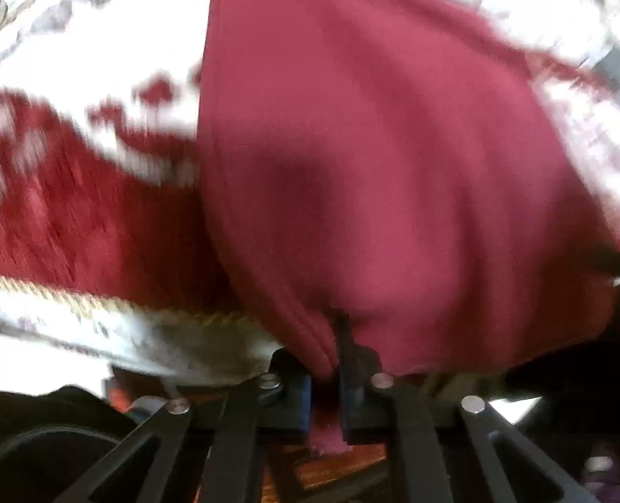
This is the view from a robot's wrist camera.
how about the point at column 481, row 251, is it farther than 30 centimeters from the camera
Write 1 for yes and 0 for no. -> 0
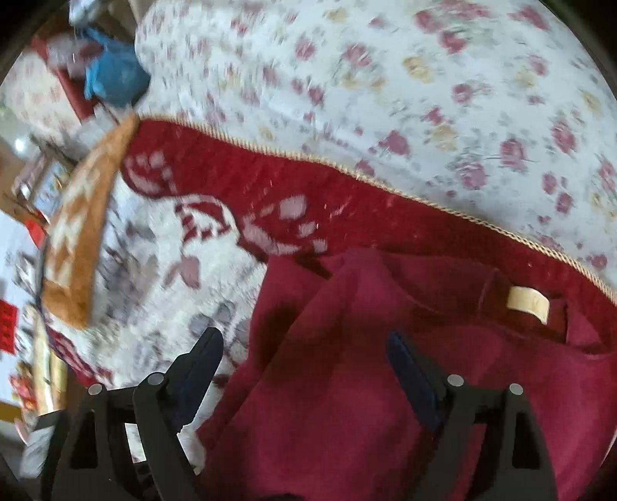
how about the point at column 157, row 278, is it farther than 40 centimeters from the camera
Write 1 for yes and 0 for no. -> 0
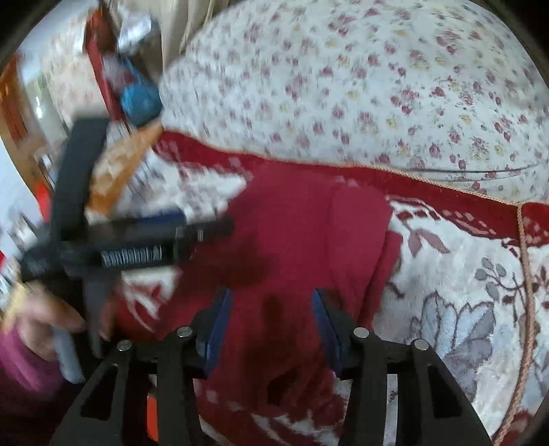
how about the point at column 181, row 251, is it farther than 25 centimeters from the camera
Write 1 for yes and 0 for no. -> 0
